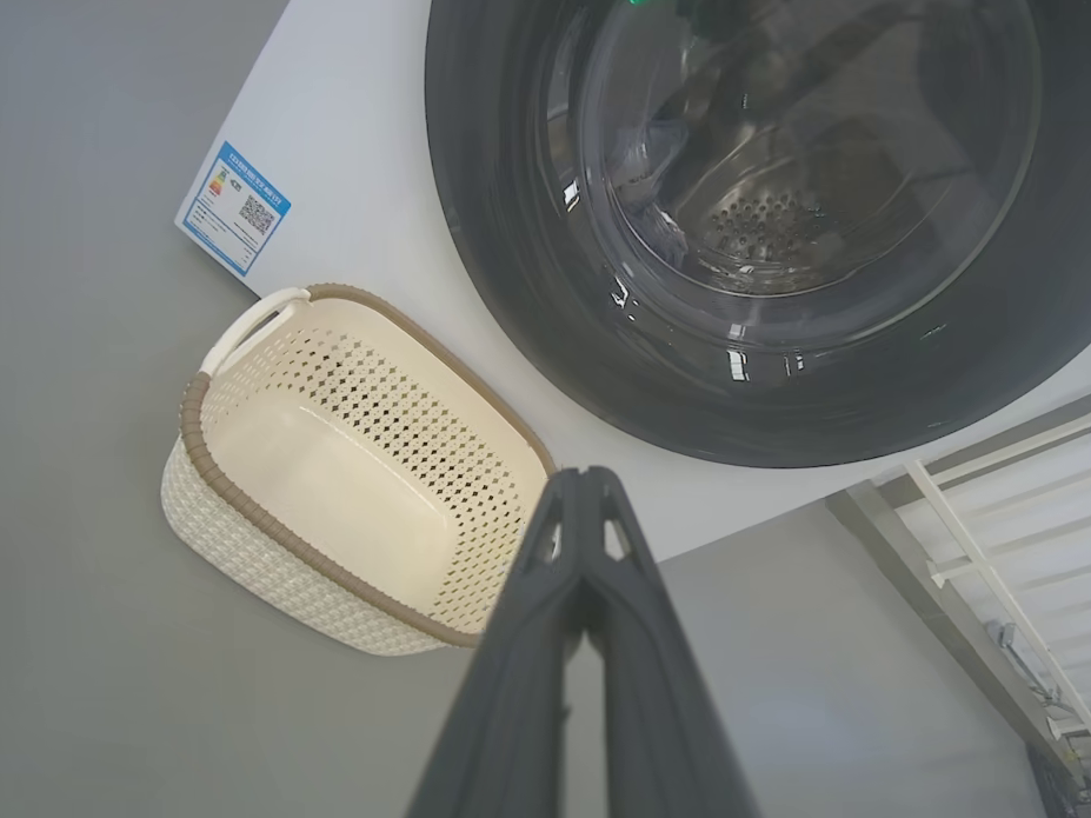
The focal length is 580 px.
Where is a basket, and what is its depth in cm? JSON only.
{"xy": [356, 469], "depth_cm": 53.2}
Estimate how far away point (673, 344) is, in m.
0.443
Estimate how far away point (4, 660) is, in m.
0.299
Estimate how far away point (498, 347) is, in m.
0.493
